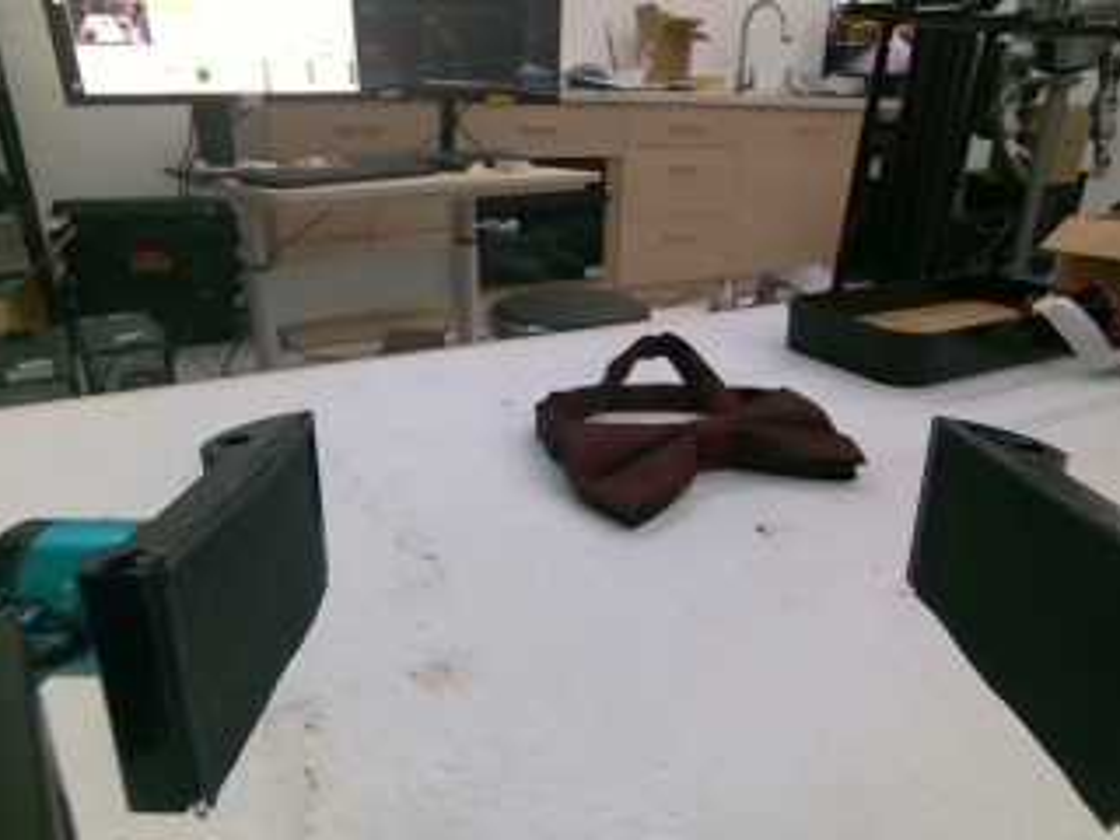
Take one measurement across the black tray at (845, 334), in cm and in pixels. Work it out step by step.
Real size ≈ 14.0 cm
Opposite edges: (792, 346), (1043, 320)
Size in the image = √((1043 − 792)² + (346 − 320)²) = 252 px
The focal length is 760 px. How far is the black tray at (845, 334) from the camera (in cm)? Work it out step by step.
Distance = focal length × real size ÷ size in the image = 760 × 14.0 ÷ 252 = 42.2 cm
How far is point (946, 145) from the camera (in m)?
3.084
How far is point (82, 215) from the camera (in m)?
2.298
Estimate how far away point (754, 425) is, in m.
0.307
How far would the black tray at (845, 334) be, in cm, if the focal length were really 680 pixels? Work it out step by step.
Distance = focal length × real size ÷ size in the image = 680 × 14.0 ÷ 252 = 37.8 cm
